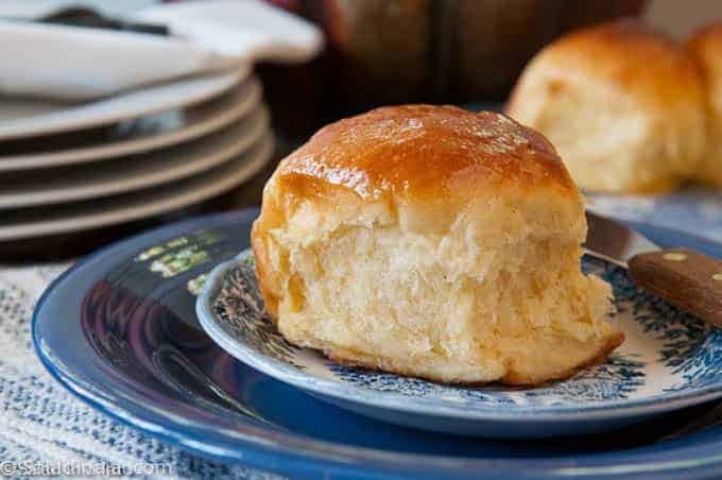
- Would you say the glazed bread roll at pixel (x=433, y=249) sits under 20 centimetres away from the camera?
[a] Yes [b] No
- [b] No
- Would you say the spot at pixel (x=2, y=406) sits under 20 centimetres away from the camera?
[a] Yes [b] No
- [b] No
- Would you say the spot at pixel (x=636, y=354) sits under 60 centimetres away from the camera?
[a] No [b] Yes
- [b] Yes
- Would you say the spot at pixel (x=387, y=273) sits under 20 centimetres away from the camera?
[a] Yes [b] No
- [b] No
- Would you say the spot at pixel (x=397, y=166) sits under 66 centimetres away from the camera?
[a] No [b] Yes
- [b] Yes
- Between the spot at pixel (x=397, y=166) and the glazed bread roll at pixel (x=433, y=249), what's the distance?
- 0.019 metres.
